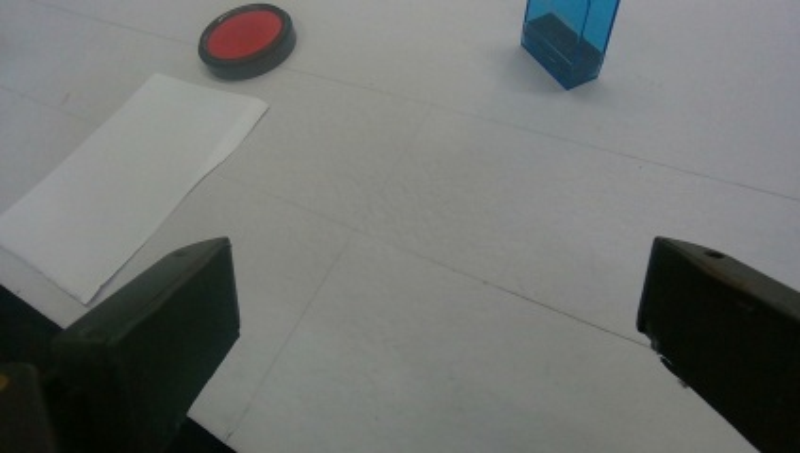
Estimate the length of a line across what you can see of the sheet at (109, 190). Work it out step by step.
Physical size ~ 15.0 cm
Edges: (36, 267), (208, 87)
Size in pixels = sqrt((208 - 36)**2 + (267 - 87)**2) = 249 px
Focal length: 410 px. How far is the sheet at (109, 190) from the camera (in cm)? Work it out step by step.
Depth = focal length * physical size / size in pixels = 410 * 15.0 / 249 = 24.7 cm
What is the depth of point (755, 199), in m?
0.185
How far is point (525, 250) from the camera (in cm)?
19.0
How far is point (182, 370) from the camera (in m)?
0.070
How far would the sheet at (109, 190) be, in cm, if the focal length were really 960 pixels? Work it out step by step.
Depth = focal length * physical size / size in pixels = 960 * 15.0 / 249 = 57.8 cm
